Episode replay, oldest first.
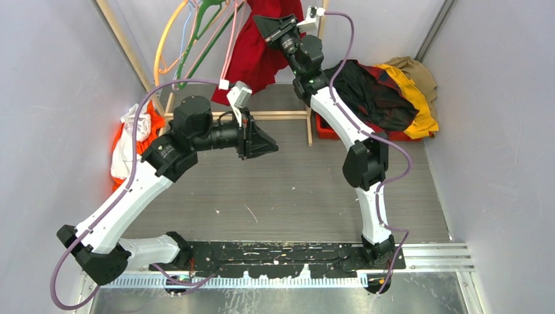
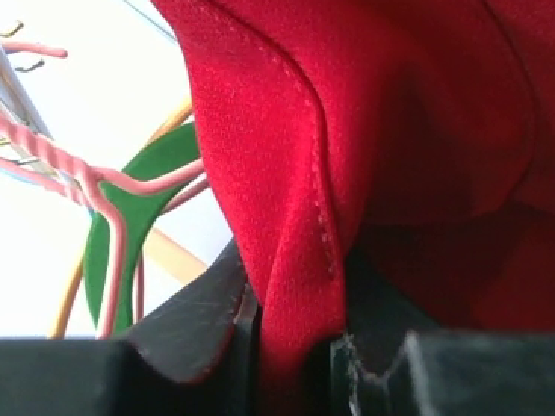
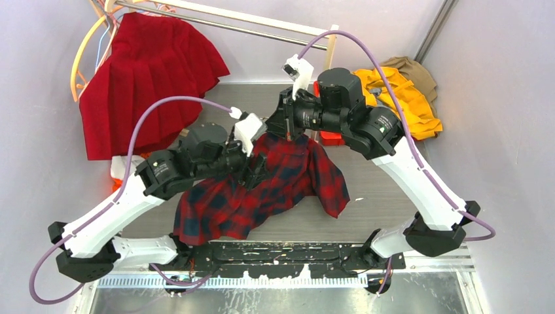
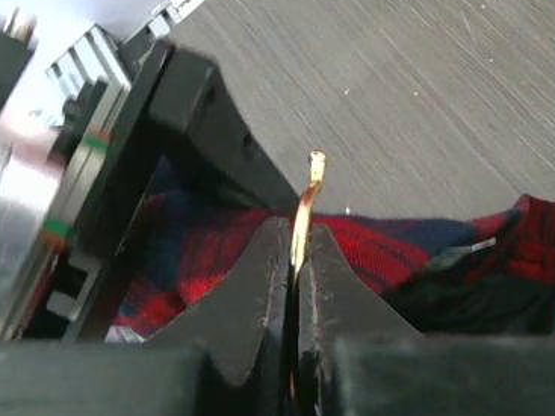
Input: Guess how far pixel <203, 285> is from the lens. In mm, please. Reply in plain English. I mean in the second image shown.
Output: Close to 103 millimetres.
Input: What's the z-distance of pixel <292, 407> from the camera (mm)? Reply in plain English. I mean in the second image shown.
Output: That's 87 millimetres.
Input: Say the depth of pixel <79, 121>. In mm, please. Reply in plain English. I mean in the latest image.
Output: It's 167 millimetres away.
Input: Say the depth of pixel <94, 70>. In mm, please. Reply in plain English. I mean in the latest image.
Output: 797 millimetres.
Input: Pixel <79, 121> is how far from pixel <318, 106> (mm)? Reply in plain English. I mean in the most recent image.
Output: Around 491 millimetres, point to point.
